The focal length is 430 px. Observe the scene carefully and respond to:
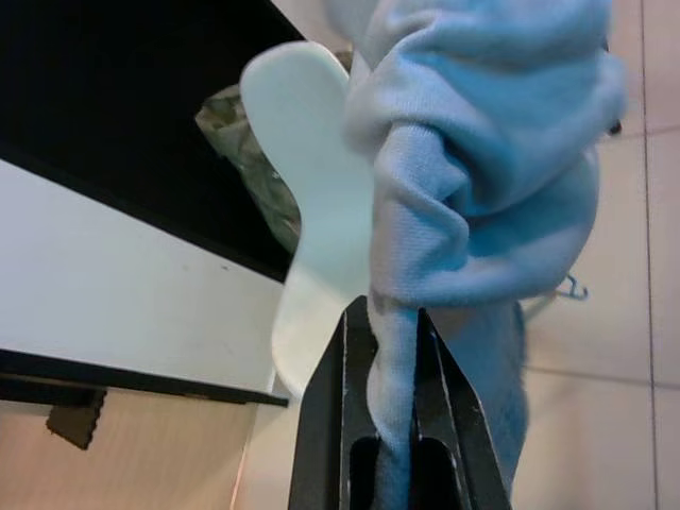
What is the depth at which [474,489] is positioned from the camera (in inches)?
2.40

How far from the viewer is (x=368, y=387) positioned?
0.239 feet

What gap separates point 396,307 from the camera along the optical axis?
7.6cm

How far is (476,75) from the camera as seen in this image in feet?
0.29

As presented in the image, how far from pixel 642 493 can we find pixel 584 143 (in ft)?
3.05

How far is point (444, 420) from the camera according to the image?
2.72 inches

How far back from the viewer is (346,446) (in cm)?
6.6

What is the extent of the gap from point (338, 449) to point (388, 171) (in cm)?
4.6

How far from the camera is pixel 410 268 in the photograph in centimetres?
7.5

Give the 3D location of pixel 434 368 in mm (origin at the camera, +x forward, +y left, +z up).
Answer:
(77, -16, -20)

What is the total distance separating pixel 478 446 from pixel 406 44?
7.6 cm

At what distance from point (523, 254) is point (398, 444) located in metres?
0.05

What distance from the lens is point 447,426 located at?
6.8 cm

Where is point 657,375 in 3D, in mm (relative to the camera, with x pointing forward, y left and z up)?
(813, -592, -230)

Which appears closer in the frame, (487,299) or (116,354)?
(487,299)

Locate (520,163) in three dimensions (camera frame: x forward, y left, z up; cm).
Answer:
(8.8, -3.6, 1.9)

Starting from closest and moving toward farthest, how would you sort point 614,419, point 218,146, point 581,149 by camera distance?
1. point 581,149
2. point 614,419
3. point 218,146

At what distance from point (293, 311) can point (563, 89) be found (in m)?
0.83

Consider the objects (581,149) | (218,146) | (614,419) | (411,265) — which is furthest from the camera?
(218,146)

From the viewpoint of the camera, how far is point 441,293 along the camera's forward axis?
0.256 ft

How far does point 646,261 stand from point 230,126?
100.0 cm

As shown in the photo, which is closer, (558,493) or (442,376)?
(442,376)

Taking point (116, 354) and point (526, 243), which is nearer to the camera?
point (526, 243)
